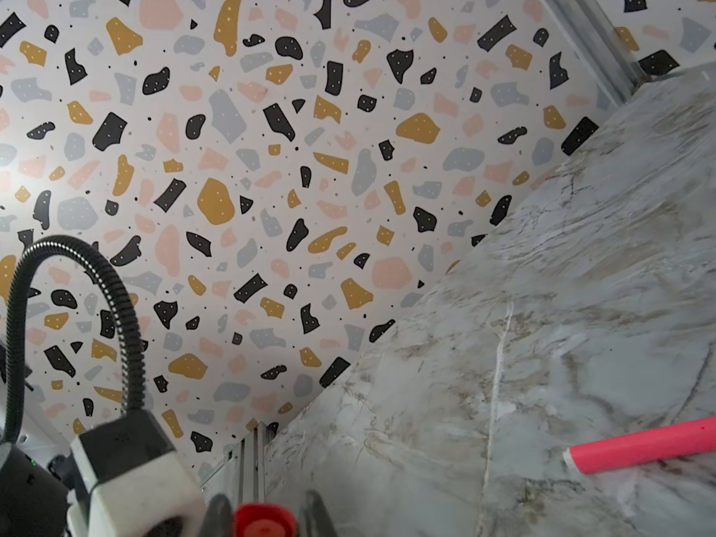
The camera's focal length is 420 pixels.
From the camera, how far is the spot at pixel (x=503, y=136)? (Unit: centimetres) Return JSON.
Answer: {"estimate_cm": 70}
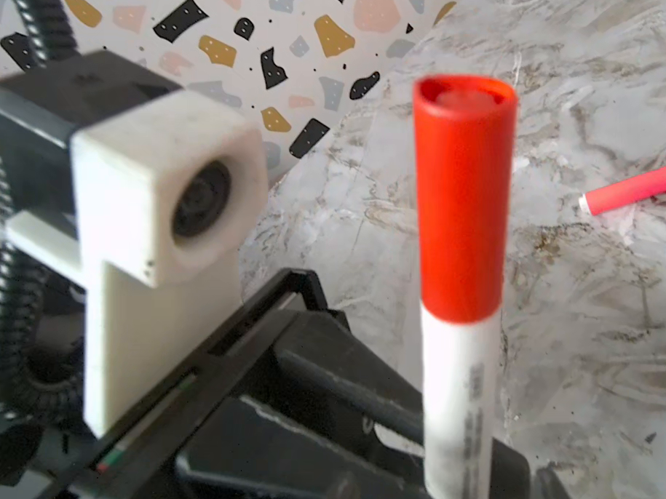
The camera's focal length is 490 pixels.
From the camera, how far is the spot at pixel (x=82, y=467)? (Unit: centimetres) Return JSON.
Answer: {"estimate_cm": 14}
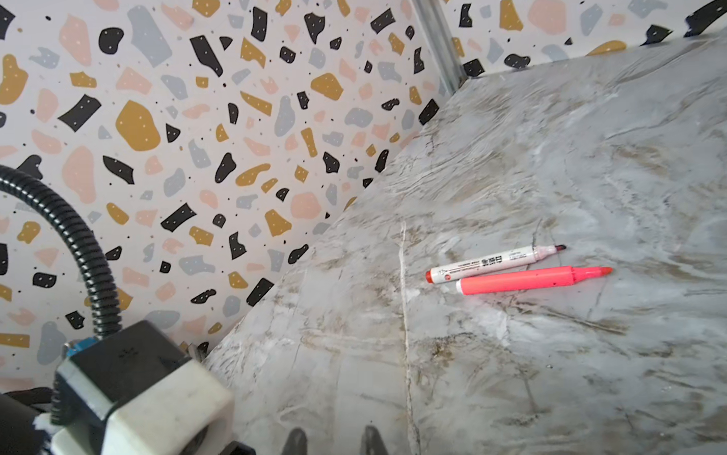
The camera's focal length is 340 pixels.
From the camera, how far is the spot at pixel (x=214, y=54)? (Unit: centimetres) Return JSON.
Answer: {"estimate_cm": 54}
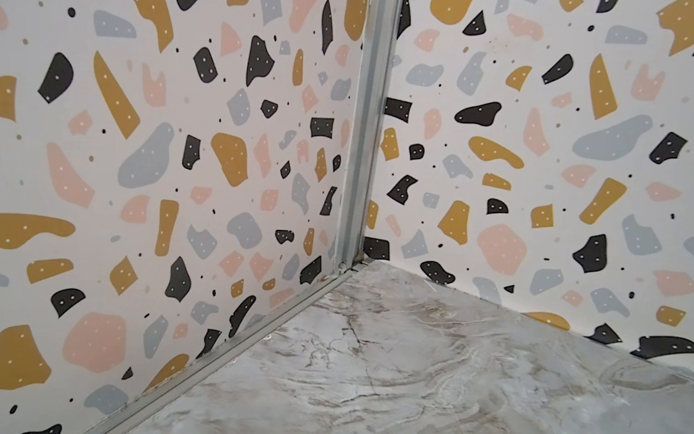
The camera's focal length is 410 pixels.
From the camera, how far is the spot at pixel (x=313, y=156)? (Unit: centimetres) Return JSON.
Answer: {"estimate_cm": 55}
